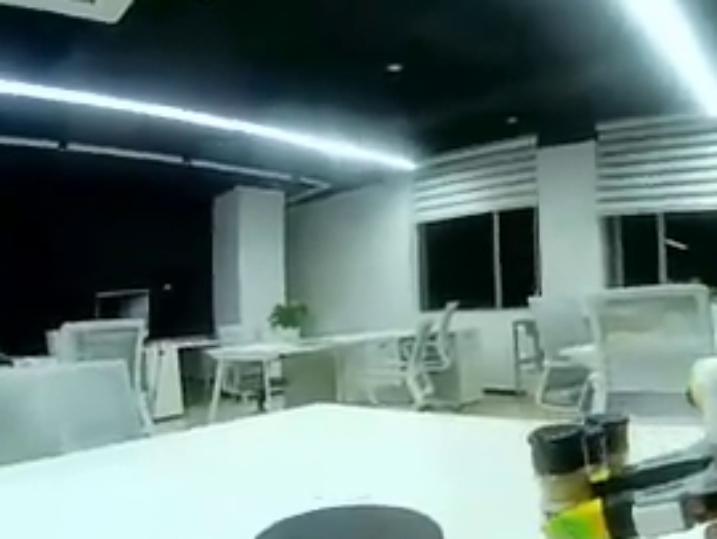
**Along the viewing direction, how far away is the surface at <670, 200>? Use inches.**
~160.6 in

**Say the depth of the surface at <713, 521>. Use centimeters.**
~30.3 cm

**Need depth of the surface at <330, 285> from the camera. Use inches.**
~258.1 in

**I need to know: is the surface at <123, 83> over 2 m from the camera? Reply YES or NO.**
YES

